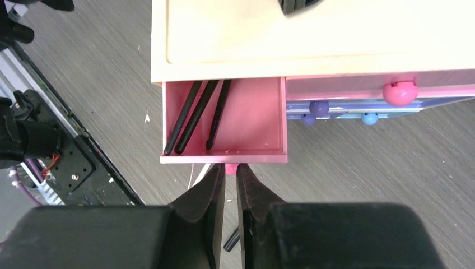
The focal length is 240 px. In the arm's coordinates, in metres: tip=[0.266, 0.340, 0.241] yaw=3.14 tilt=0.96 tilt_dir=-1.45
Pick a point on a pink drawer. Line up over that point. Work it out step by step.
Pink drawer: at (251, 135)
Where the gripper would land: (257, 160)
Offset right in the image ~ 0.011 m (measured parallel to the ground, though from here the point appears left of the landing spot)
Offset up in the image ~ 0.021 m
Image right, in the arm's axes = (cos(yaw), sin(yaw)) = (cos(3.14), sin(3.14)) = (-1.000, 0.002)
Image up, in the arm's axes = (-sin(yaw), cos(yaw)) = (-0.002, -1.000)
Move = offset right * image right + offset up * image up = 0.011 * (-1.000, 0.002) + 0.021 * (-0.002, -1.000) = (-0.011, -0.021) m
Target = tip + move = (0.266, 0.340) + (-0.011, -0.021) = (0.255, 0.319) m
Distance to move = sqrt((-0.011)**2 + (-0.021)**2) = 0.024 m
Already lined up (within 0.02 m)? 0.024 >= 0.02, so no
